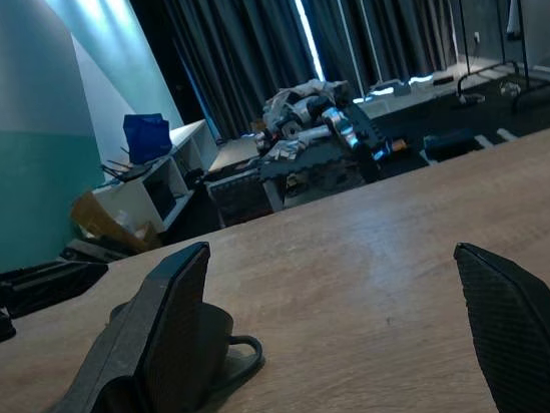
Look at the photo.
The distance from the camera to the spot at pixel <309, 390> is 254 mm.
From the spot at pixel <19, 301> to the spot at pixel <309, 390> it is 221 mm.
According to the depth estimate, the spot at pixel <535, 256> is 286 mm from the camera.
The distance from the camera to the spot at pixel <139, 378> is 67 mm.
